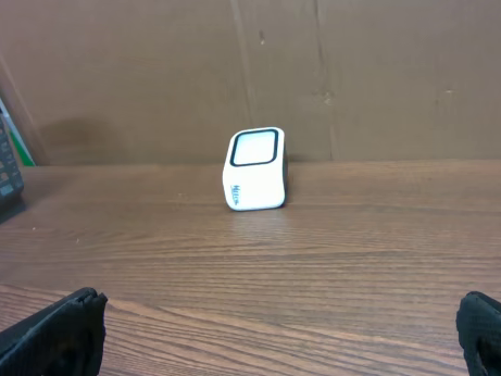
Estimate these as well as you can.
the small white box-shaped plastic scanner at [255, 158] lateral displacement from the gripper axis	left 5 centimeters
jaw tips to the small white box-shaped plastic scanner at [255, 158] forward along the gripper's pointing direction	42 centimeters
